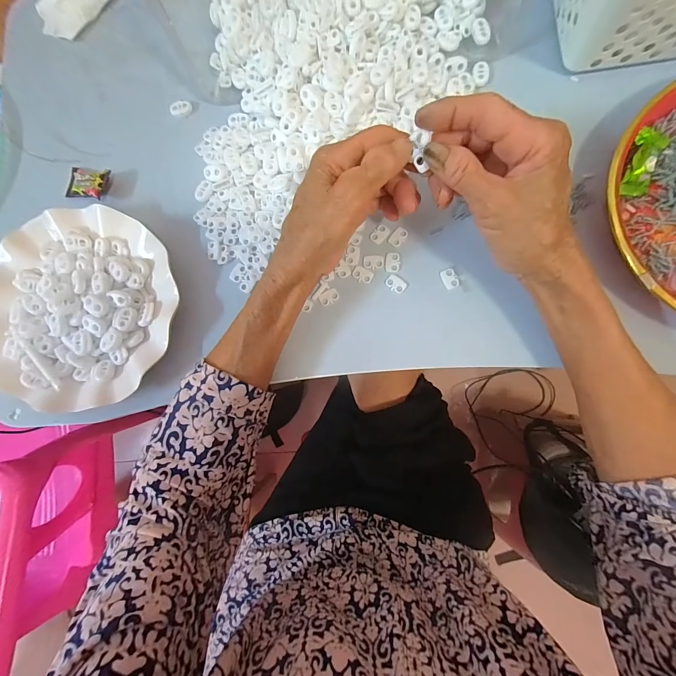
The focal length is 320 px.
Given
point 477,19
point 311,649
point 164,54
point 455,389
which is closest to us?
point 311,649

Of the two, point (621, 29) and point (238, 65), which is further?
point (238, 65)

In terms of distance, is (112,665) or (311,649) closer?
(112,665)

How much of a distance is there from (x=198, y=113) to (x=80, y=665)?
0.428m

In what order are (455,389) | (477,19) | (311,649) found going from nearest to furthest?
(311,649) → (477,19) → (455,389)

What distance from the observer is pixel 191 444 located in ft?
0.794

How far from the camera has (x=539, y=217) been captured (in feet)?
0.632

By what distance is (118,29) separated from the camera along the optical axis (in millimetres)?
349

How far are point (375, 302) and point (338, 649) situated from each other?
0.847 ft

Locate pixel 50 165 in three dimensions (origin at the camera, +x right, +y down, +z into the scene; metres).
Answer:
(-0.297, -0.179, 0.331)

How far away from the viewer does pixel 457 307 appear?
0.282m

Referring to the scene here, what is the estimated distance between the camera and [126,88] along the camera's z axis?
1.114 feet

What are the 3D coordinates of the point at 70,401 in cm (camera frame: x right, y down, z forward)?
(-23.6, 5.6, 28.3)

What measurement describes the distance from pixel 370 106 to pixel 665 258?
0.899 feet

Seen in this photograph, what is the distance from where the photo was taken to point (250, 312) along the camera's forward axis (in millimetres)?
236

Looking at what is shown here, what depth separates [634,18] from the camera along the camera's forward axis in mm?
237

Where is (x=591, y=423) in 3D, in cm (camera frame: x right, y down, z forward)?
(19.1, 6.4, 24.2)

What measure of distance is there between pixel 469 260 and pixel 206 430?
0.259 metres

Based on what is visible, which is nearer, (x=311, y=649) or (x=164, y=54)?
(x=311, y=649)

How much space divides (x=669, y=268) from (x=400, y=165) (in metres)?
0.228

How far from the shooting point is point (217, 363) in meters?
0.244

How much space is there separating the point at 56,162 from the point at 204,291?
21.9 cm

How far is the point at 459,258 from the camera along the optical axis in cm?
28.4
